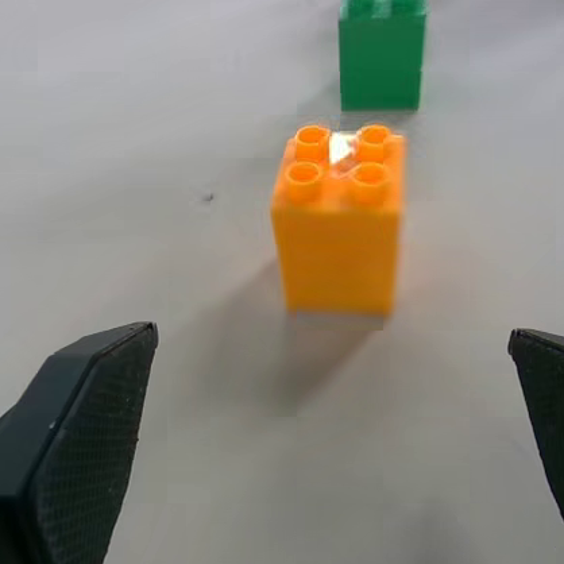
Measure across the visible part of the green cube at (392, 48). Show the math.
Physical size ≈ 3.4 cm
Opposite edges: (339, 48), (423, 48)
Size in pixels = 423 - 339 = 84 px
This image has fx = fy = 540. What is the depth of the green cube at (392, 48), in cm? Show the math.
Distance = focal length × physical size / size in pixels = 540 × 3.4 / 84 = 21.9 cm
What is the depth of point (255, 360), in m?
0.155
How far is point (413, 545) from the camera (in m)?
0.105
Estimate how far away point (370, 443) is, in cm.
13.0
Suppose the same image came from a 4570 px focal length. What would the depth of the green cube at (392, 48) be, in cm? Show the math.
Distance = focal length × physical size / size in pixels = 4570 × 3.4 / 84 = 185.0 cm
